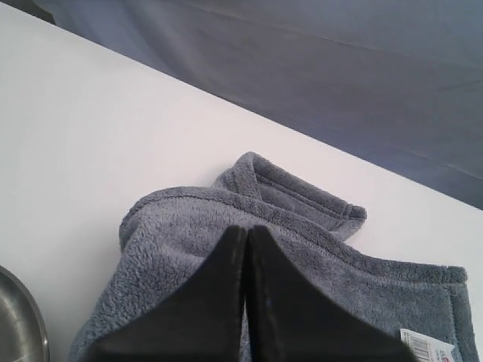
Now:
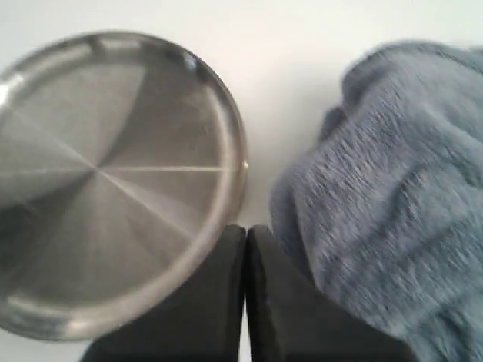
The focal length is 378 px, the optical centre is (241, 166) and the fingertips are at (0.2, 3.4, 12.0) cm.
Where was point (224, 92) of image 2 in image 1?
[13, 281]
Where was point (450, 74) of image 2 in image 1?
[186, 211]
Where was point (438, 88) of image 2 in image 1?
[176, 227]
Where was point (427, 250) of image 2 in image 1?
out of view
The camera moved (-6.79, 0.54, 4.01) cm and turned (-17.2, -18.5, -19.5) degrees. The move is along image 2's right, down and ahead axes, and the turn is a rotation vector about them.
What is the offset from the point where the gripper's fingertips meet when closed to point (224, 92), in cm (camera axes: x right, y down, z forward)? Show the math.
Same point in image 1: (13, 281)
Lens distortion: small
Corrected for the turn = (13, 281) rotated by (17.2, 18.5, 19.5) degrees = (154, 107)
Parallax in x = 154 - 224 = -70 px
Pixels from centre = 154 - 241 = -87 px
Depth = (focal length * move right - pixels from centre * move ahead) / parallax = (378 * (-6.79) - (-87) * 4.01) / (-70) = (-2566.62 - (-348.87)) / (-70) = -2217.75 / (-70) = 31.7 cm
Right of the camera = (x - centre x) * depth / focal length = (224 - 241) * 31.7 / 378 = -1.4 cm
Down from the camera = (y - centre y) * depth / focal length = (92 - 166) * 31.7 / 378 = -6.2 cm
Offset = (right, down, depth) - fingertips = (-1.4, -6.2, 31.7) - (0.2, 3.4, 12.0) = (-1.6, -9.6, 19.7) cm
Is that point where the fingertips would close? no
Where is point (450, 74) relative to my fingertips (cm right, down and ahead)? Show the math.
Same point in image 1: (186, 211)
Lens distortion: small
Corrected for the turn = (186, 211) rotated by (17.2, 18.5, 19.5) degrees = (315, 97)
Parallax in x = 315 - 450 = -135 px
Pixels from centre = 315 - 241 = 74 px
Depth = (focal length * move right - pixels from centre * move ahead) / parallax = (378 * (-6.79) - 74 * 4.01) / (-135) = (-2566.62 - 296.74) / (-135) = -2863.36 / (-135) = 21.2 cm
Right of the camera: about 11.5 cm
Down from the camera: about -5.1 cm
Offset = (right, down, depth) - fingertips = (11.5, -5.1, 21.2) - (0.2, 3.4, 12.0) = (11.3, -8.5, 9.2) cm
Is that point where the fingertips would close? no
